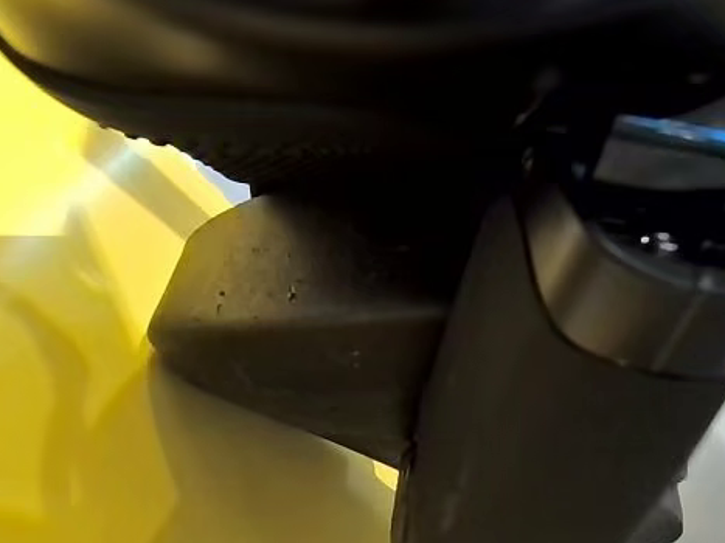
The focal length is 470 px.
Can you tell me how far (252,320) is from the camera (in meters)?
0.083

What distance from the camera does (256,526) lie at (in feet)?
0.365

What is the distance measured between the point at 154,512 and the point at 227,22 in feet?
0.328

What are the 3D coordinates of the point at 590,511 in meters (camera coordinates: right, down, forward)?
(0.031, 0.033, 0.062)

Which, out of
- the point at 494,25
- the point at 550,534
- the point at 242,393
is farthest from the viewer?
the point at 242,393

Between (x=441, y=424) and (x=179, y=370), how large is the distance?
66mm

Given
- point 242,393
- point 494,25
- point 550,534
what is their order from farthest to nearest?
point 242,393
point 550,534
point 494,25

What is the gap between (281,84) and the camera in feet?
0.171

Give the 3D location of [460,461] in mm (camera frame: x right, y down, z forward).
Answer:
(14, 27, 66)

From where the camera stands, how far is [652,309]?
46 millimetres

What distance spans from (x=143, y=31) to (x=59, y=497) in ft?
0.294

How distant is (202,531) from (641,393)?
0.318 ft

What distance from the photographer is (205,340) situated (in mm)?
93

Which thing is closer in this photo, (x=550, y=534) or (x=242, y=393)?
(x=550, y=534)

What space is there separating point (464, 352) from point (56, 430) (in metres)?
0.086

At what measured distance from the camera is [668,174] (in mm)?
51

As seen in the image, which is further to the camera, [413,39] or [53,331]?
[53,331]

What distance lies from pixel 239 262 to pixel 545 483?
0.211 feet

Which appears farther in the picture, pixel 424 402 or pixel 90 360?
pixel 90 360

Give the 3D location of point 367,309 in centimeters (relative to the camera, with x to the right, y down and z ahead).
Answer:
(0.1, 0.6, 7.1)

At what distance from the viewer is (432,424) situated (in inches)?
2.81

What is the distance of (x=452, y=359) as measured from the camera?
6.5 centimetres

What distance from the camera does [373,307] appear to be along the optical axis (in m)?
0.070
